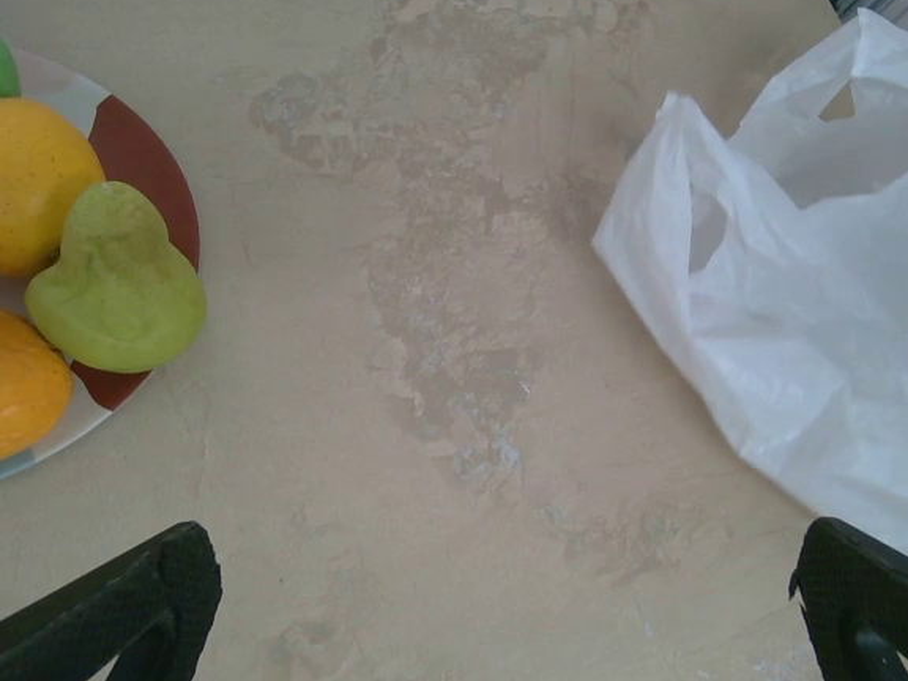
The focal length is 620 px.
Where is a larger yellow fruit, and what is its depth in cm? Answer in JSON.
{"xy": [51, 164], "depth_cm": 26.4}
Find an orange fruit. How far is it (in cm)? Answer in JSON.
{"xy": [37, 380], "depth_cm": 25.4}
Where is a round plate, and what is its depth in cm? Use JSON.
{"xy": [134, 156], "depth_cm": 34.7}
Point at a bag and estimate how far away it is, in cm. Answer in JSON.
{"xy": [814, 264], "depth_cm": 41.0}
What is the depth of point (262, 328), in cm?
34.5
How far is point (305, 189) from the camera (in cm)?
38.4
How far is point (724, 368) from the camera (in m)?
0.381
